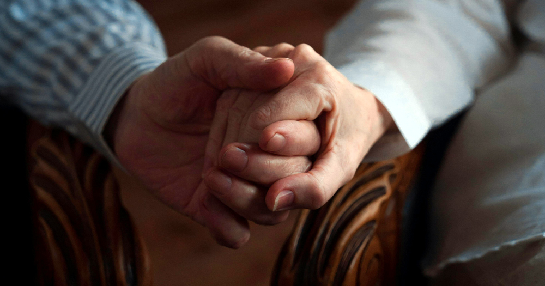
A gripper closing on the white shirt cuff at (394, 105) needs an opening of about 0.066 meters.
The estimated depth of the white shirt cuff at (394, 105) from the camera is 0.305 meters.
